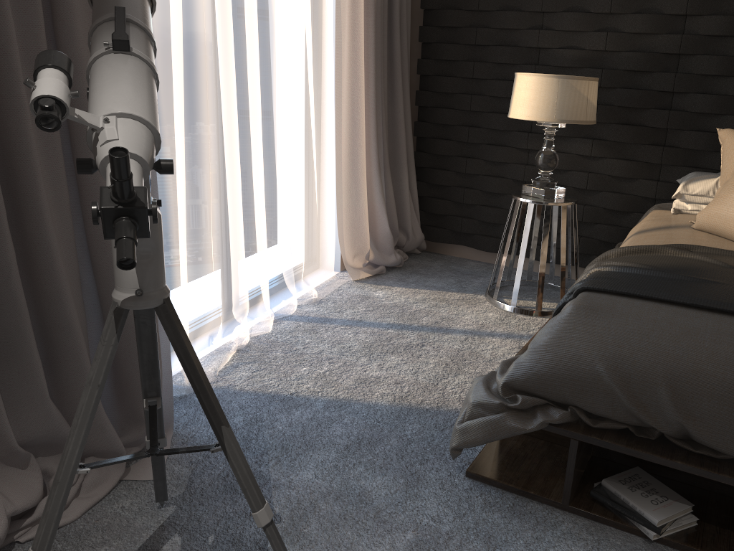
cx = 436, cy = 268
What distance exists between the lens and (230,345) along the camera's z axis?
9.00 feet

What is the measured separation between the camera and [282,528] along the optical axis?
1698mm

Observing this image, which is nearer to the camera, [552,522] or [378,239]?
[552,522]

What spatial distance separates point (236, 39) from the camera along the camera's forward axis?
247 centimetres

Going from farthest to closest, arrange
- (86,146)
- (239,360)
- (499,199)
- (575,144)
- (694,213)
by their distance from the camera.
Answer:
1. (499,199)
2. (575,144)
3. (694,213)
4. (239,360)
5. (86,146)

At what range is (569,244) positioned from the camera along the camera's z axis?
363 cm

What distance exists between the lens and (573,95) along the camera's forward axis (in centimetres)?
310

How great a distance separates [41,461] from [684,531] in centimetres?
177

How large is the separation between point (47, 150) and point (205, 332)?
1.13 metres

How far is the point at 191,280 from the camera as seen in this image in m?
2.48

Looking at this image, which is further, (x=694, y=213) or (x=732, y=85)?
(x=732, y=85)

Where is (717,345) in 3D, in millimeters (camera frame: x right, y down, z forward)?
(757, 205, 1696)

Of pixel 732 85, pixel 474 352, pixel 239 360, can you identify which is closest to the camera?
pixel 239 360

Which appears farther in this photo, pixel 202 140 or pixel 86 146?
pixel 202 140

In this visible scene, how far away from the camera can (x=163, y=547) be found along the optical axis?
5.26ft

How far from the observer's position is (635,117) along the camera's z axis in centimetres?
363

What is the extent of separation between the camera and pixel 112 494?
1.78 meters

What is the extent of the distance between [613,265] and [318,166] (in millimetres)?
1798

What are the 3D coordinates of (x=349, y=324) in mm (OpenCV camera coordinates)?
(-427, 272, 3096)

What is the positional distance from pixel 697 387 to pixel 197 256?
1838mm

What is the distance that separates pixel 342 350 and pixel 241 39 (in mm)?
1348

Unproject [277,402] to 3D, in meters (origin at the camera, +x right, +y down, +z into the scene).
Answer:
(-0.59, 0.49, 2.33)

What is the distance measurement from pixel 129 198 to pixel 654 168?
3333mm
